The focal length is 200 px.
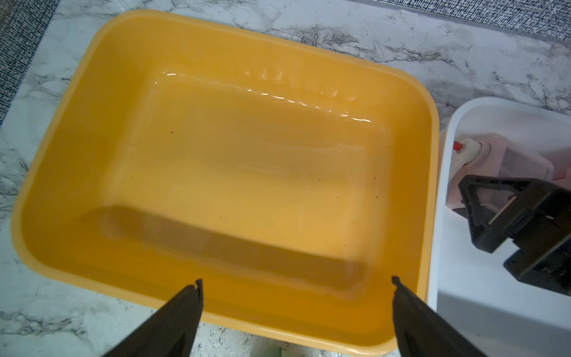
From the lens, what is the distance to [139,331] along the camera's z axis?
66 mm

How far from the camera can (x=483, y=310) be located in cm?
22.8

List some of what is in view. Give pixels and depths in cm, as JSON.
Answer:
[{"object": "yellow storage box", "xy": [238, 167], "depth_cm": 24.5}]

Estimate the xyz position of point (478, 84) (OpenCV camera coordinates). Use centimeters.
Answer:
(26.4, -12.9, 28.0)

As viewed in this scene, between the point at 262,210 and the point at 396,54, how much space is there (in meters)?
0.277

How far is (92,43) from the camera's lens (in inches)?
8.10

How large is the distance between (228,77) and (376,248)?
267mm

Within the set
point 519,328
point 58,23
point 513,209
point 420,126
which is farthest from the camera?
point 58,23

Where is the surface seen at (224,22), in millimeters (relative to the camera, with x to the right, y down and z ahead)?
(-94, -212, 283)

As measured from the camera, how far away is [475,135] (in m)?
0.229

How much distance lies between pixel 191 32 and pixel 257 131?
0.117m

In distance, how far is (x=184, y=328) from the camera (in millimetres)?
83

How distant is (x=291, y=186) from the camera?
0.803ft

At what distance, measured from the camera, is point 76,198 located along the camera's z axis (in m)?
0.220

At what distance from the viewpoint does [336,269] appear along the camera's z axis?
0.230 meters

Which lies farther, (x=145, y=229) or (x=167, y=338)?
(x=145, y=229)

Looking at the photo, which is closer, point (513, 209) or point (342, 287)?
point (513, 209)

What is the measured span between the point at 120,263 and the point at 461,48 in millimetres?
499
